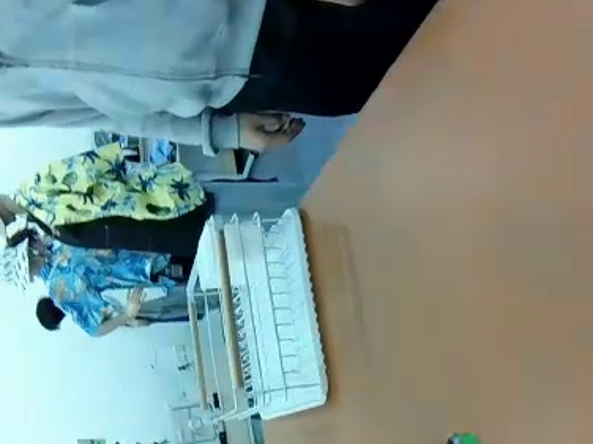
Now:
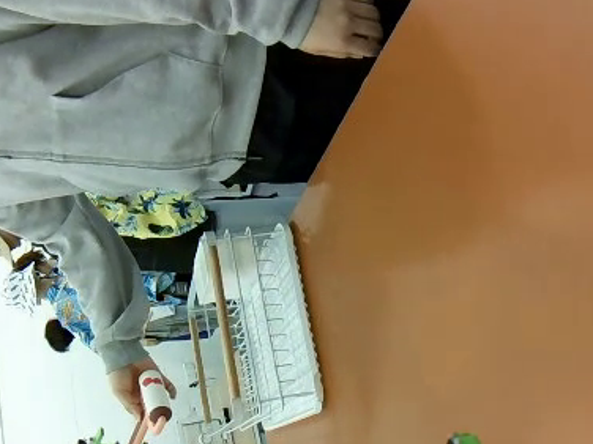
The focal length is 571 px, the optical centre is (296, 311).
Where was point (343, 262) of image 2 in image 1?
[354, 252]
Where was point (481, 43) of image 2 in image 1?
[517, 37]
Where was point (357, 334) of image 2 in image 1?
[366, 327]
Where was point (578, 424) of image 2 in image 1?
out of view
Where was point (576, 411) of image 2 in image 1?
out of view
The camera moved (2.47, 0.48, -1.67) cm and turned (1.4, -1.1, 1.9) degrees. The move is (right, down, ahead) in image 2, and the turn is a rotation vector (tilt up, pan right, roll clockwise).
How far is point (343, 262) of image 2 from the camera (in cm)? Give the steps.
Same point in image 1: (354, 252)
Lens distortion: small
With the camera's turn undone = (354, 252) rotated by (-1.4, 1.1, -1.9) degrees = (363, 264)
Parallax in x = 363 - 343 = 20 px
Pixels from centre = 363 - 296 = 67 px
Depth = (focal length × move right - pixels from centre × move ahead) / parallax = (571 × 2.47 - 67 × (-1.67)) / 20 = (1410.37 - (-111.89)) / 20 = 1522.26 / 20 = 76.1 cm
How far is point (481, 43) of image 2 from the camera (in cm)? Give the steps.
Same point in image 1: (517, 37)
Lens distortion: too large to triangulate
Depth by eye ≈ 40.7 cm
